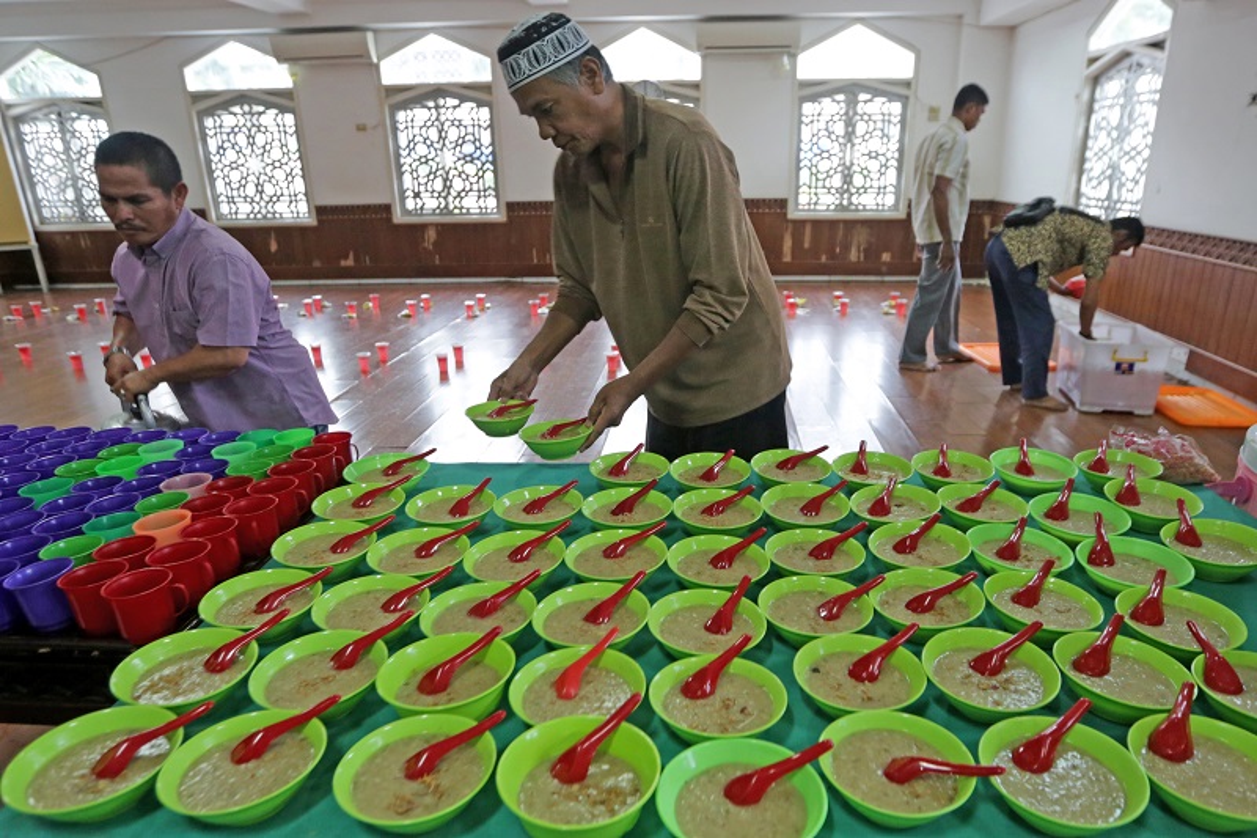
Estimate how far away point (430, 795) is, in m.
0.784
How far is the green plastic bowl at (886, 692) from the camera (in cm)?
91.7
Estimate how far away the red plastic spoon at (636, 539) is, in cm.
119.4
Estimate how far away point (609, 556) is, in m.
1.194
